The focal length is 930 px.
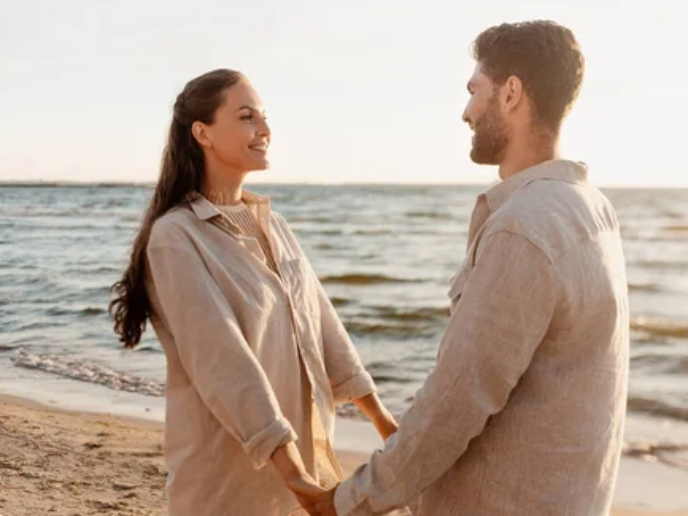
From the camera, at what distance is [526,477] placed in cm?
201

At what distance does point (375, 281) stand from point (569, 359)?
65.5ft

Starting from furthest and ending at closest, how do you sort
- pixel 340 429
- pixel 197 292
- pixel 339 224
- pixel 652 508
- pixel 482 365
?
pixel 339 224, pixel 340 429, pixel 652 508, pixel 197 292, pixel 482 365

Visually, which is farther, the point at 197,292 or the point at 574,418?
the point at 197,292

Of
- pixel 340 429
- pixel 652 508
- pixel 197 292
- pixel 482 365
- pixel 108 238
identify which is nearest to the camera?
pixel 482 365

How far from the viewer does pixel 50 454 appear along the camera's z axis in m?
6.63

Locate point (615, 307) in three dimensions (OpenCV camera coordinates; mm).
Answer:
(608, 110, 2057)

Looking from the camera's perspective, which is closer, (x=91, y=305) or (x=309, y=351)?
(x=309, y=351)

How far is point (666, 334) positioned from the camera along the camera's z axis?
1526 centimetres

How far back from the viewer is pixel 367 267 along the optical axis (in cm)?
2516

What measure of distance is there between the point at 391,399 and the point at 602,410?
8.21 metres

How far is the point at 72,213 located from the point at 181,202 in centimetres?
5621

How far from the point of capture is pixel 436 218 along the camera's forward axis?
52573 millimetres

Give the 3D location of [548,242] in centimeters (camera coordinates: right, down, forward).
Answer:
(44, -3, 196)

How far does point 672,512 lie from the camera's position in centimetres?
652

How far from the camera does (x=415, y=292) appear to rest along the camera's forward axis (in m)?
19.9

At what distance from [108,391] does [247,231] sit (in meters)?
7.51

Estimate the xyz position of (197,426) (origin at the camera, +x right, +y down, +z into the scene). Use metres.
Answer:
(-0.41, 0.47, 2.58)

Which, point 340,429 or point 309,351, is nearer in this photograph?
point 309,351

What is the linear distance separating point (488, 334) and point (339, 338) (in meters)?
1.09

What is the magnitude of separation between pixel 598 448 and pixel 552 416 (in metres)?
0.15

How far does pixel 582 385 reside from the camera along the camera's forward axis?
2018 mm

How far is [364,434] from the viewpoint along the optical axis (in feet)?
26.7
